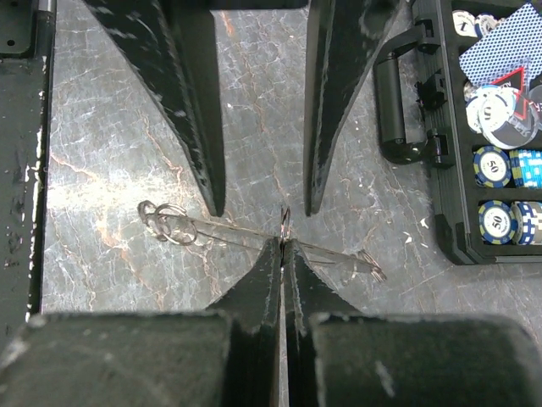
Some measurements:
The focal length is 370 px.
Point (393, 66) lies at roughly 0.370 meters from the camera.
Point (437, 268) lies at roughly 0.357 meters from the camera.
Point (216, 225) lies at roughly 0.335 meters from the camera.
Point (183, 224) lies at roughly 0.331 meters from the camera.
